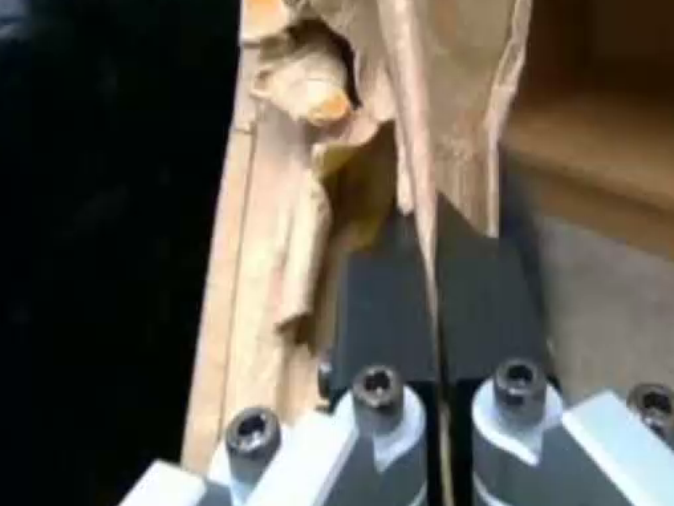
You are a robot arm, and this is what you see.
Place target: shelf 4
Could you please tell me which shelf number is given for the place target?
The place target is shelf 4.
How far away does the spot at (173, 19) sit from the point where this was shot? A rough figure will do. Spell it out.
twenty-five centimetres
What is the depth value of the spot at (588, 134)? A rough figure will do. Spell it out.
eighty-two centimetres
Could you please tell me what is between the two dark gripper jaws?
The edge of the brown paper-like material
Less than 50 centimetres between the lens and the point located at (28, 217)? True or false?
true
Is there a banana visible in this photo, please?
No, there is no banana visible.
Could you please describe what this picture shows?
A gripper with dark jaws and pale linkages is holding the edge of some crumpled brown paper-like material, with a very dark area on the left and a brown, wood-like surface on the right.
